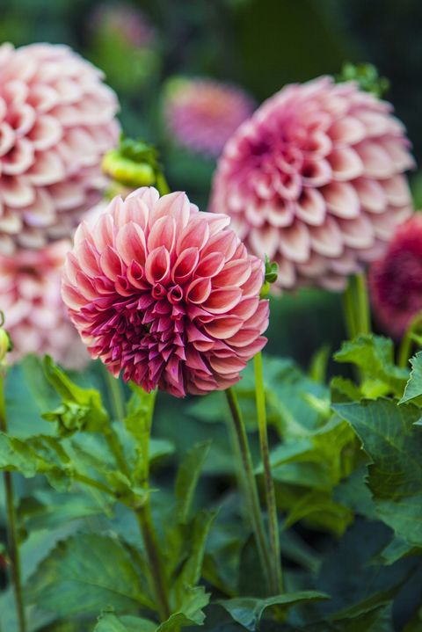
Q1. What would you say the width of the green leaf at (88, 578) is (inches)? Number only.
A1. 2.1

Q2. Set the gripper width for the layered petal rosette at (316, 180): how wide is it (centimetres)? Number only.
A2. 11.0

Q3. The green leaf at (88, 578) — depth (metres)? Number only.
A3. 0.702

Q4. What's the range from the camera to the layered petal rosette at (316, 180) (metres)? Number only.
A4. 0.794

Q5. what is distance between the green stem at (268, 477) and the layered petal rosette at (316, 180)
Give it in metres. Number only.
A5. 0.209

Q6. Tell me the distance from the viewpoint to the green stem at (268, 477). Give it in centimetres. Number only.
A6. 65.2

